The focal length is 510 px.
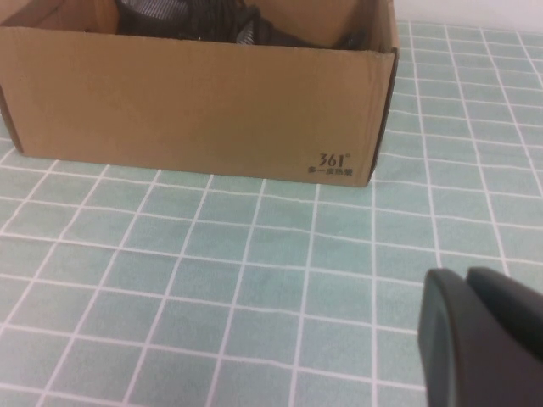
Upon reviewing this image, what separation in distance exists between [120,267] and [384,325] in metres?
0.197

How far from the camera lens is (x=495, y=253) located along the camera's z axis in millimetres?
402

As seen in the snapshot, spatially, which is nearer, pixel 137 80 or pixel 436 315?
pixel 436 315

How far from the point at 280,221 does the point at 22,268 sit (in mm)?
200

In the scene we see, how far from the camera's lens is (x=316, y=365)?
1.067ft

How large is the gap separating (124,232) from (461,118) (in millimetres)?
369

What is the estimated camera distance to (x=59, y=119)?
44.8 centimetres

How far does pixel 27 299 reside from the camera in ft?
1.192

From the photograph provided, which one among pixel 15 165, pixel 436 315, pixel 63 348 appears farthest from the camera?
pixel 15 165

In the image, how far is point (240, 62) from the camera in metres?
0.383

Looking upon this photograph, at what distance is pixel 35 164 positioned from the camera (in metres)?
0.484

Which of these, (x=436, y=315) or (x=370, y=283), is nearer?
(x=436, y=315)

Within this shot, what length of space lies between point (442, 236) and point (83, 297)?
0.912 ft

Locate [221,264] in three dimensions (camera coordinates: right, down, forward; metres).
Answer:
(-0.036, 0.039, 0.390)

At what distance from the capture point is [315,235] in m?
0.415

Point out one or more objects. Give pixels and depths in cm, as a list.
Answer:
- shoes [221, 20]: 53.4 cm
- box [187, 102]: 41.5 cm

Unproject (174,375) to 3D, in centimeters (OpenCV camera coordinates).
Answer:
(-5.9, 9.9, 31.9)

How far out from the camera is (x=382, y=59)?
367 mm
